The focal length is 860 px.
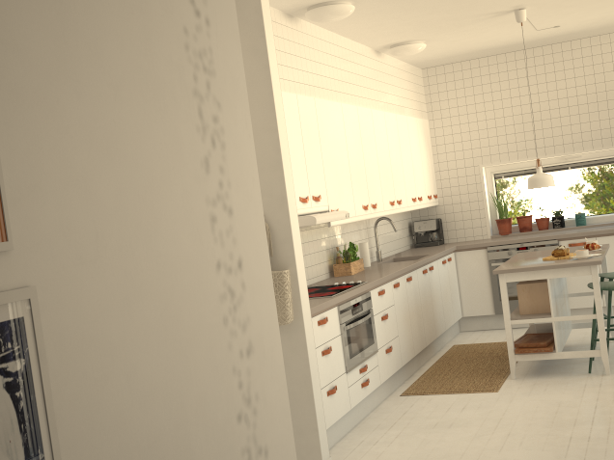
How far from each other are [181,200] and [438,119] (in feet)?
27.2

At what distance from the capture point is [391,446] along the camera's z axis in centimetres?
528

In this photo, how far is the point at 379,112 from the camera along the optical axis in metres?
7.85

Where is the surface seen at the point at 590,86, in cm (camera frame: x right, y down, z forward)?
(294, -149, 896)

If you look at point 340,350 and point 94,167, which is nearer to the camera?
point 94,167

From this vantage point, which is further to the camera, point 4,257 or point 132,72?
point 132,72

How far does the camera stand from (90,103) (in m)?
1.33

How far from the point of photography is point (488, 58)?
9.32 metres

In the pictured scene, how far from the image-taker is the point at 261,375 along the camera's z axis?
5.81ft

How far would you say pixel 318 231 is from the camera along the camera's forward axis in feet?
23.0

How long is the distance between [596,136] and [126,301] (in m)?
8.37

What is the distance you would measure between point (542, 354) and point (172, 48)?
217 inches

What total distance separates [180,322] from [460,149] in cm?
830

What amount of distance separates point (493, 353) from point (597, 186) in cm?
257

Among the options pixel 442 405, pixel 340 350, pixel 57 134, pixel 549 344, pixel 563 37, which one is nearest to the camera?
pixel 57 134

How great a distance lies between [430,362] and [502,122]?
301cm

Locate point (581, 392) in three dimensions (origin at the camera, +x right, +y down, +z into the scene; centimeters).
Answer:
(192, 114, 599)

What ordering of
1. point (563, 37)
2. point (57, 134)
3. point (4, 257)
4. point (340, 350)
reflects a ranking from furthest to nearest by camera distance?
point (563, 37) → point (340, 350) → point (57, 134) → point (4, 257)

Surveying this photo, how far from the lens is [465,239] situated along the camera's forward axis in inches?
376

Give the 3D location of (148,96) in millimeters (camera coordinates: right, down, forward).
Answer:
(-275, -231, 1487)

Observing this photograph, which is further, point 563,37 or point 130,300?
point 563,37

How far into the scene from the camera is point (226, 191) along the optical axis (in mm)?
1721

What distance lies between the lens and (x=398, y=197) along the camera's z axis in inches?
319
